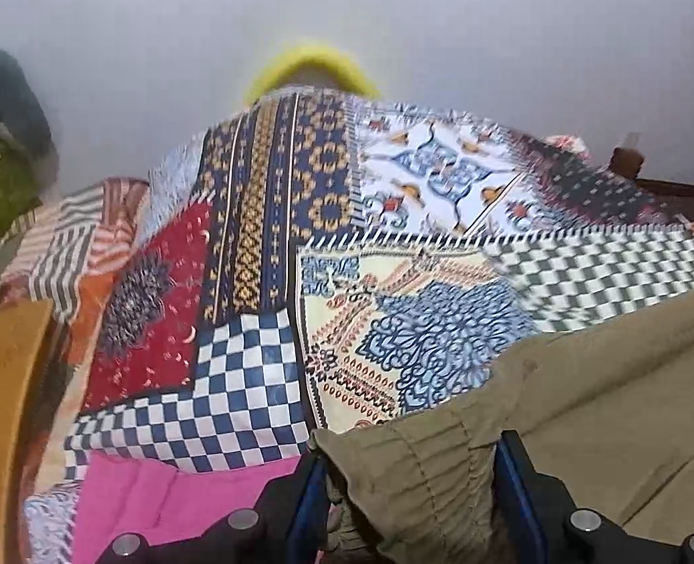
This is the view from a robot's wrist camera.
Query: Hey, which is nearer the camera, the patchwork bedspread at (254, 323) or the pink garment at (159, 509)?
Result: pink garment
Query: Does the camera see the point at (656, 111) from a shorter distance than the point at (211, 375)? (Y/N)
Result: N
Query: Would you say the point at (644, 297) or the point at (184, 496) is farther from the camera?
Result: point at (644, 297)
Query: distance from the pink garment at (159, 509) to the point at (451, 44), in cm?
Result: 130.1
